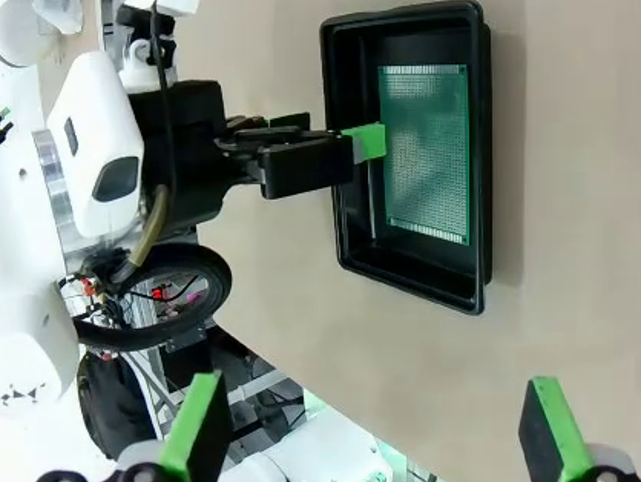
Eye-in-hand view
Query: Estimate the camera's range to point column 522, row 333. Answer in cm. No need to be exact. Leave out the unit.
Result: 34
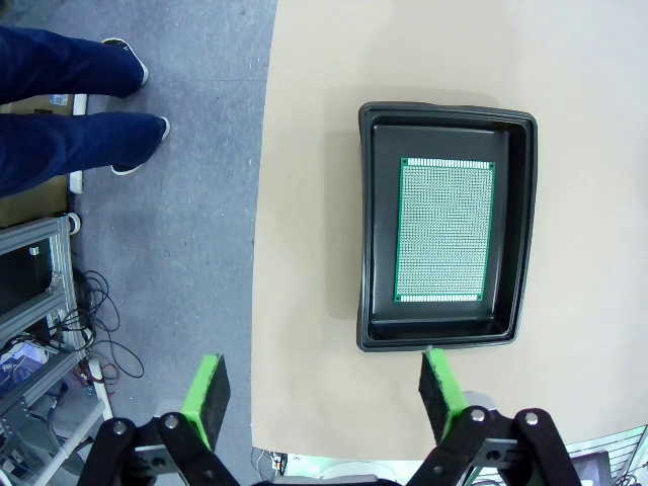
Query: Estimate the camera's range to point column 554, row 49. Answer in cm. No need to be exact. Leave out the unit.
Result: 24
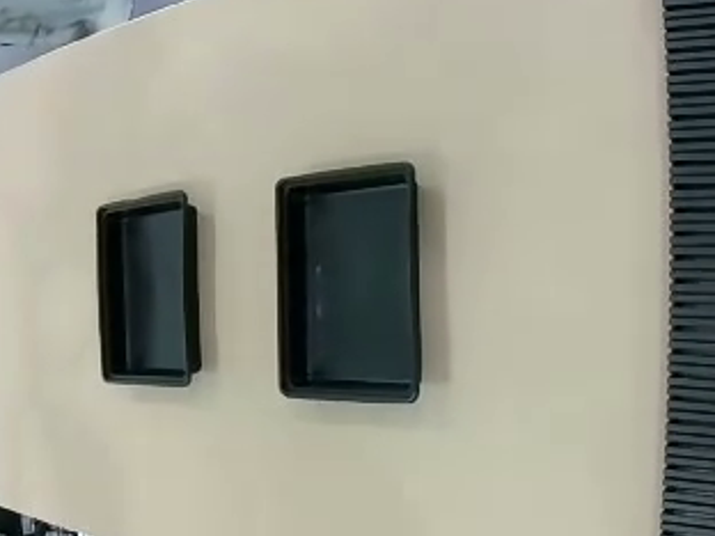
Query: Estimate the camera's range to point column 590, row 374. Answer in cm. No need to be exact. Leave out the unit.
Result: 58
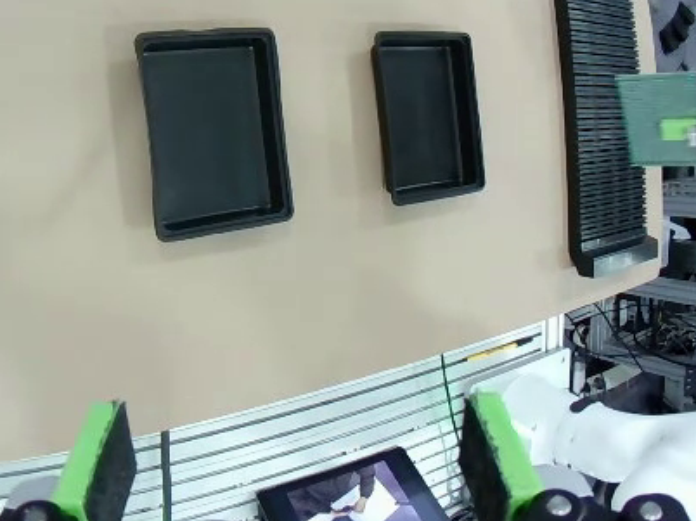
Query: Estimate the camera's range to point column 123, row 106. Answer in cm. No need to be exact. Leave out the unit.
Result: 54
